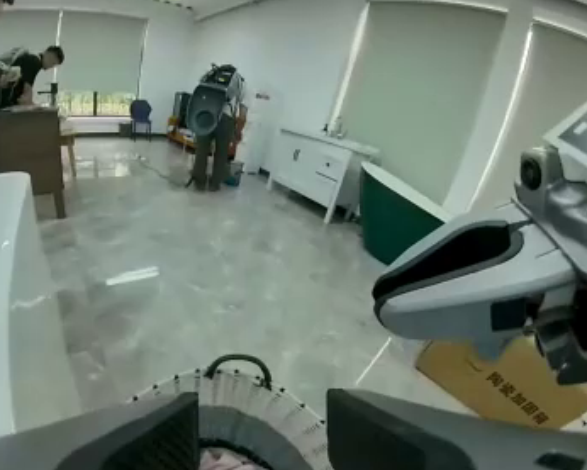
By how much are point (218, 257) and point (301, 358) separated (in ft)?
2.732

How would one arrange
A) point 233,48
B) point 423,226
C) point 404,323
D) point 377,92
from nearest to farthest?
point 404,323 < point 423,226 < point 377,92 < point 233,48

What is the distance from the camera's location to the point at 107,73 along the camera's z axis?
12.804 ft

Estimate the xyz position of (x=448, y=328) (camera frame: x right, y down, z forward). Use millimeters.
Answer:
(78, 44, 113)

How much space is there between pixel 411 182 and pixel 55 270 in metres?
2.993

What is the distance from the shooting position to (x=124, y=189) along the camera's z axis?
2.142m

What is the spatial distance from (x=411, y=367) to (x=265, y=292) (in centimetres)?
84.3

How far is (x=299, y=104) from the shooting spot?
10.691 ft

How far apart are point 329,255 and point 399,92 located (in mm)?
1926

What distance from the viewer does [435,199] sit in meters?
2.446

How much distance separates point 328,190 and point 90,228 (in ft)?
6.865

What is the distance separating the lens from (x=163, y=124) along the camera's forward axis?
5.055m

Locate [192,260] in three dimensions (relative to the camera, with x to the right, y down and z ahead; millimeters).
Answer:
(-592, 142, 1424)

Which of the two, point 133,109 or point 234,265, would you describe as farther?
point 133,109

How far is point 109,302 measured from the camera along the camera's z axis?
0.931 metres

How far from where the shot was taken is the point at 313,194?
8.905 feet

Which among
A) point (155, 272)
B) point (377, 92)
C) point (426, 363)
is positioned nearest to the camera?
point (426, 363)

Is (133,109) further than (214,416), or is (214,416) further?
(133,109)

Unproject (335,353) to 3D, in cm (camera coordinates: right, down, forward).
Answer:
(19.7, 53.1, 107.8)

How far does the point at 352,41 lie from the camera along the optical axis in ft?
8.681

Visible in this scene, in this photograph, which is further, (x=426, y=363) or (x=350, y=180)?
(x=350, y=180)

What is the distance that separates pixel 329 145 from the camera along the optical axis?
2.505 meters

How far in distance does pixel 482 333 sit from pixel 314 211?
9.266ft
